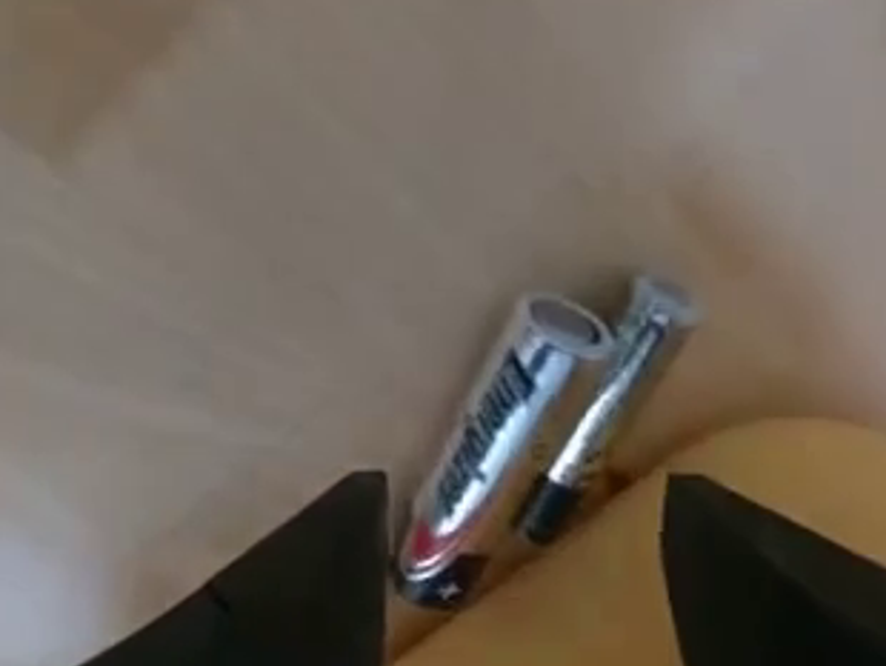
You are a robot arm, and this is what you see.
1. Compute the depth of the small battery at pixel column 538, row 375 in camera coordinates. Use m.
0.117 m.
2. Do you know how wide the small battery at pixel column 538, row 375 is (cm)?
1.2 cm.
